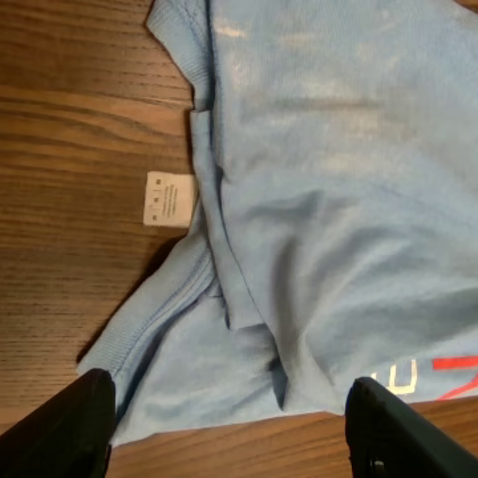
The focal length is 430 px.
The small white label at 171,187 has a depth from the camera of 0.203 metres.
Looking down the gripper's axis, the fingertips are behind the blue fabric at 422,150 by 0.155 metres.
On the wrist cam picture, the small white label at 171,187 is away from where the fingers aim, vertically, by 0.005 metres up.
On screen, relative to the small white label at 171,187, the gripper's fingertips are lower.
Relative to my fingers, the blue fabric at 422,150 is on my right.
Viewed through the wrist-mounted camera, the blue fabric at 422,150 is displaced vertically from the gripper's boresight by 0.015 metres up.
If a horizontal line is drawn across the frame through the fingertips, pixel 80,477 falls below it.
